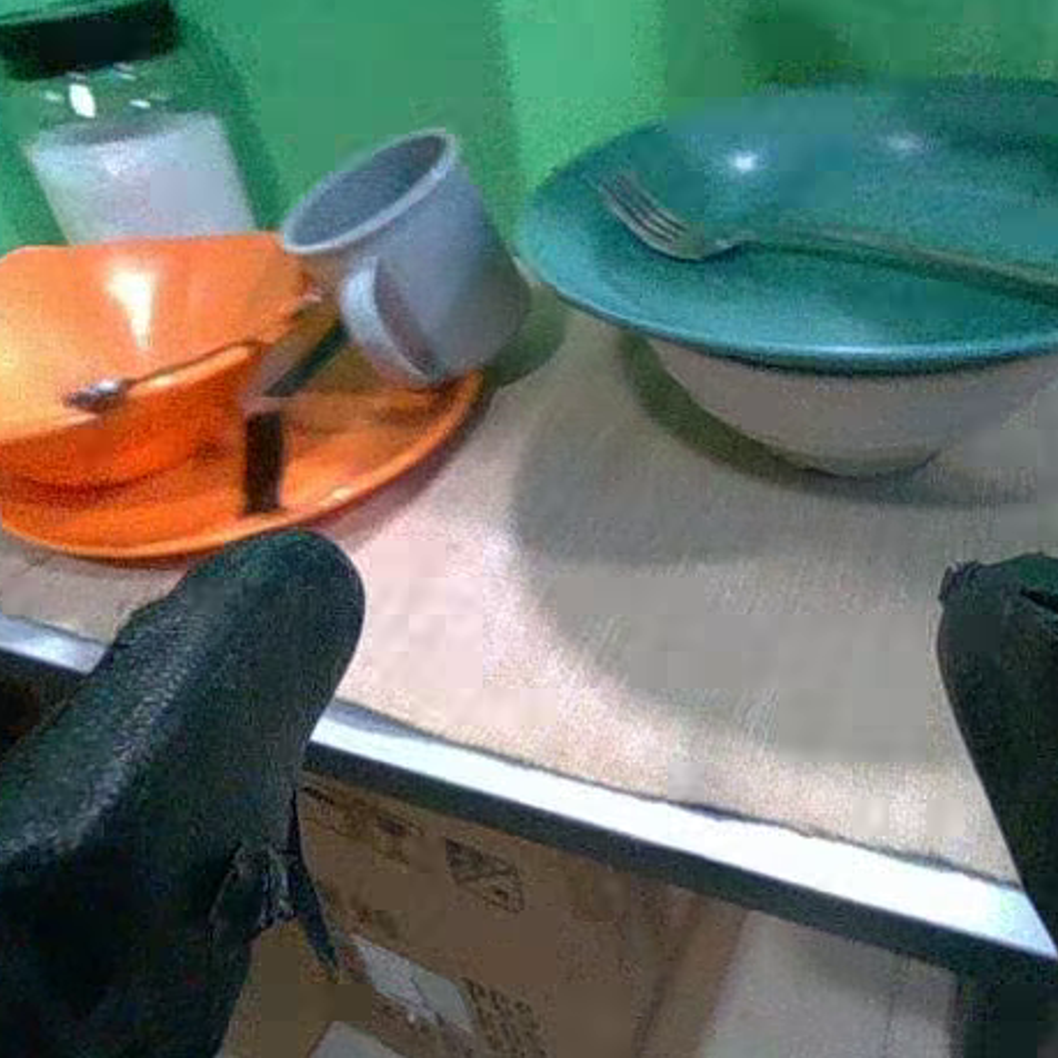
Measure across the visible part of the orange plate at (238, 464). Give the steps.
Physical span ≈ 16.9 cm
Endpoints: (15, 535), (480, 388)
Span in pixels = √((480 - 15)² + (535 - 388)²) = 488 px
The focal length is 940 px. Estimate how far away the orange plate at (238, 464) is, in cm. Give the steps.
Distance from the camera = focal length · physical span / span in pixels = 940 · 16.9 / 488 = 32.6 cm
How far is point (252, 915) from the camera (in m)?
0.074
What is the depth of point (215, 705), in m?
0.069
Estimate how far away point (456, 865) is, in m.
0.510
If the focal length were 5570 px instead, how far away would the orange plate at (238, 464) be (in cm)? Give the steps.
Distance from the camera = focal length · physical span / span in pixels = 5570 · 16.9 / 488 = 192.9 cm
